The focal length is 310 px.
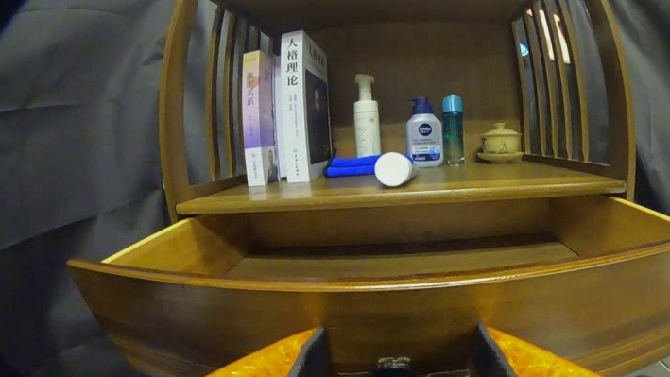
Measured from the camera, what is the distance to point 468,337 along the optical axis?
0.409 ft

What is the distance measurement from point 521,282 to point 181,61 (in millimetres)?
452

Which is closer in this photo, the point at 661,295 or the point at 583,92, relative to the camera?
the point at 661,295

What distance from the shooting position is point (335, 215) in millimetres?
463

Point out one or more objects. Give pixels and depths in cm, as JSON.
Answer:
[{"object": "blue-capped bottle", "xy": [424, 133], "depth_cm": 49.6}, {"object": "white pump bottle", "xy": [365, 115], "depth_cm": 52.0}, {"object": "white cylinder", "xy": [395, 169], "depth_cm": 30.9}, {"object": "folded blue cloth", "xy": [351, 162], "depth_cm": 47.9}, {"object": "small lidded pot", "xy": [501, 143], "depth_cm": 47.7}]

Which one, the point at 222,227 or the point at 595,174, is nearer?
the point at 595,174

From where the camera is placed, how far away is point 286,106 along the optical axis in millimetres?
438

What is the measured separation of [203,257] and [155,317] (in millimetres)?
201

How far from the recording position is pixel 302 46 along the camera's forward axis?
42.8 cm

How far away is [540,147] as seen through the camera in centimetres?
46.7

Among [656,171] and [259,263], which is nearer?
[259,263]

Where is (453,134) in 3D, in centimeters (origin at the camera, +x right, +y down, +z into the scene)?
(20.1, -11.1, 50.4)

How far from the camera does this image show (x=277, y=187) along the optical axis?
412mm

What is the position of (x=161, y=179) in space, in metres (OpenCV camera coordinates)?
(-0.520, -0.042, 0.812)

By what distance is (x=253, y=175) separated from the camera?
1.506 ft

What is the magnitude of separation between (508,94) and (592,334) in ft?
1.932

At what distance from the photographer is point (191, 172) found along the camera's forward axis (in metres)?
0.894

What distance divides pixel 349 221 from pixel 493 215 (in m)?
0.218
